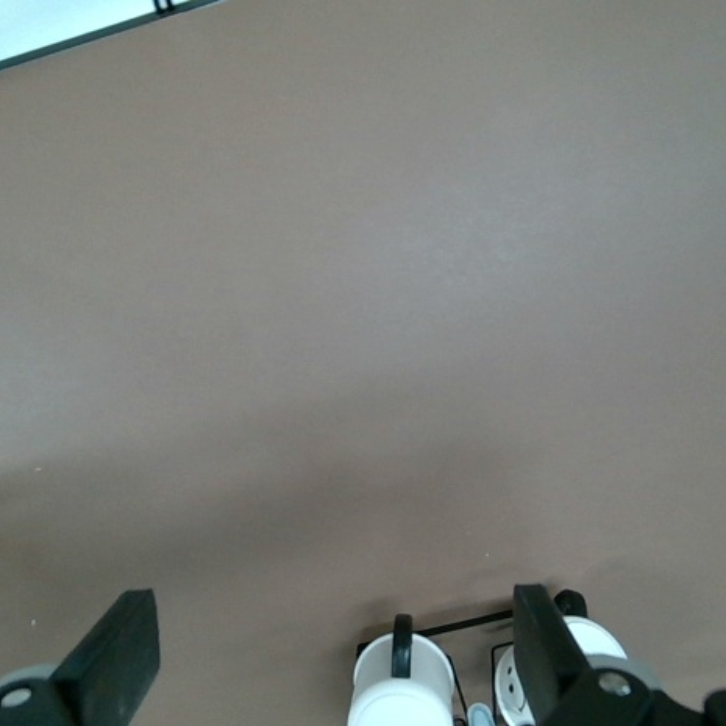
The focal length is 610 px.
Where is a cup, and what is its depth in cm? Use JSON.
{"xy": [402, 675], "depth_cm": 50.3}
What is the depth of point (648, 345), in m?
0.589
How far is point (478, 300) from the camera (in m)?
0.592
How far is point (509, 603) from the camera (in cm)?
62.7
